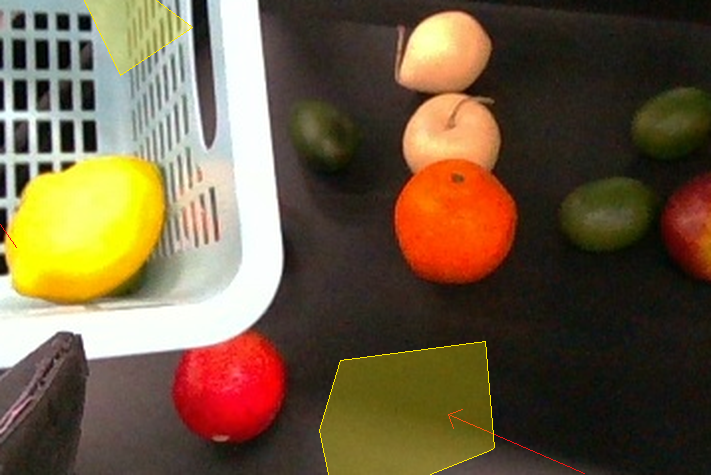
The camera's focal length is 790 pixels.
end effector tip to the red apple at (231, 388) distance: 16.6 inches
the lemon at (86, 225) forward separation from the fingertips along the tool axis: 10.6 inches
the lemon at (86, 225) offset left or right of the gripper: left by 5.5 inches
